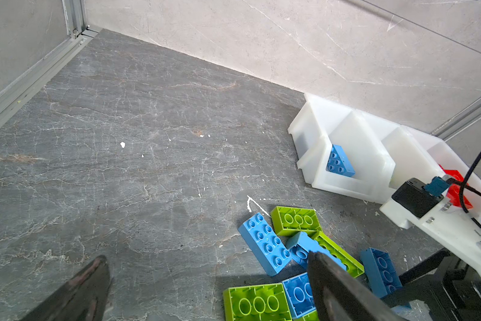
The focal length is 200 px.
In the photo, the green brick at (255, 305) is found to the right of the gripper.
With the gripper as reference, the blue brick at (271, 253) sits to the right.
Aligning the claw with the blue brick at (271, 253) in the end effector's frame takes 2.9 inches right and 4.9 inches down.
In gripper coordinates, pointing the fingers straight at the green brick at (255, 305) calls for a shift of 1.9 inches right and 5.6 inches down.
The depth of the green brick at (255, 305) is 8.4 inches.
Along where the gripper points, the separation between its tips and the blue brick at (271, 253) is 4.2 inches.
